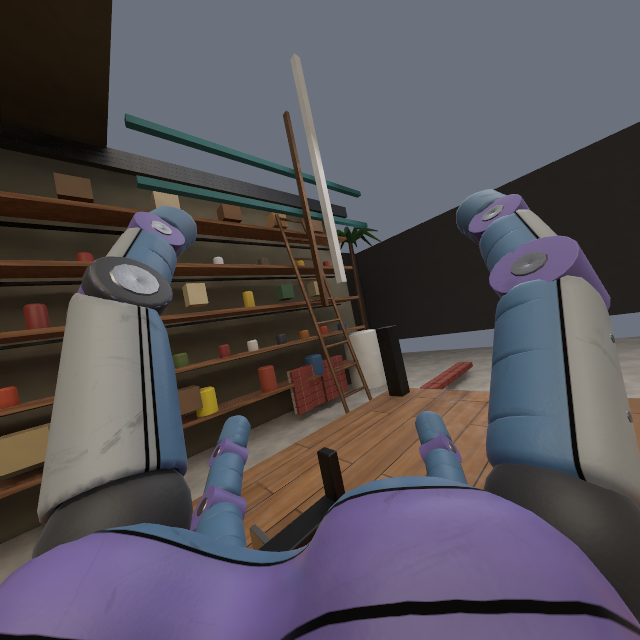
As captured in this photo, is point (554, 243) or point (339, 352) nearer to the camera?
point (554, 243)

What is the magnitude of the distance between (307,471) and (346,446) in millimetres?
130

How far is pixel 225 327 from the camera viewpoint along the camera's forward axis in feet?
10.599

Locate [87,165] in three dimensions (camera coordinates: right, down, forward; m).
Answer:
(-2.267, -1.506, 2.473)

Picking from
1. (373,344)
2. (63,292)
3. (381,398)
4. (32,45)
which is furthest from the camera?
(373,344)

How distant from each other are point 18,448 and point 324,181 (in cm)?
393.8

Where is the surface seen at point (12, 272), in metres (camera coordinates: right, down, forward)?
(-2.269, -0.350, 1.872)

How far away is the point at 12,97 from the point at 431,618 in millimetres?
3479

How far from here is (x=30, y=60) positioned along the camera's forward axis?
1.733 metres

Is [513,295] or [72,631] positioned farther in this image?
[513,295]

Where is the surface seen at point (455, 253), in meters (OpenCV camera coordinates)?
(4.423, -2.171, 8.281)

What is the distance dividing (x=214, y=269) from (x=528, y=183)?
330.31 inches

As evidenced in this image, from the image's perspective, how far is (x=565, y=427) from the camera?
45 millimetres

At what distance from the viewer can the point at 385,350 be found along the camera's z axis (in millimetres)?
1003

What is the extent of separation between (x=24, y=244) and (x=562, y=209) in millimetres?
9815

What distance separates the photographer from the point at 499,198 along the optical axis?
0.105 meters

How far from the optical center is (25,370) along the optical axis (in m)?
2.092

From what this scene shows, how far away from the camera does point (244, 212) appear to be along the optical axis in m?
3.676

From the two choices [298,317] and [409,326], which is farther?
[409,326]

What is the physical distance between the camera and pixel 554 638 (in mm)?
19

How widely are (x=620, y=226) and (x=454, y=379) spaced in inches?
249.12

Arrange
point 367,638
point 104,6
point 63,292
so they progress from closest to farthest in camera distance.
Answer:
point 367,638 → point 104,6 → point 63,292

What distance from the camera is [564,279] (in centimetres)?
6.3
